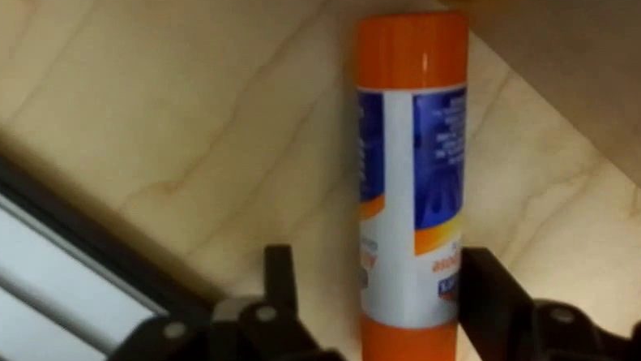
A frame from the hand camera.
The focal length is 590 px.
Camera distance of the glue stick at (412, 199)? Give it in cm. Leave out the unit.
14.9
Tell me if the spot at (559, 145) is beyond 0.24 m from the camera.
No
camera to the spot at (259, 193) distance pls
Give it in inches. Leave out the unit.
6.4
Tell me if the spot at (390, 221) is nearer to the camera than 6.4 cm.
No
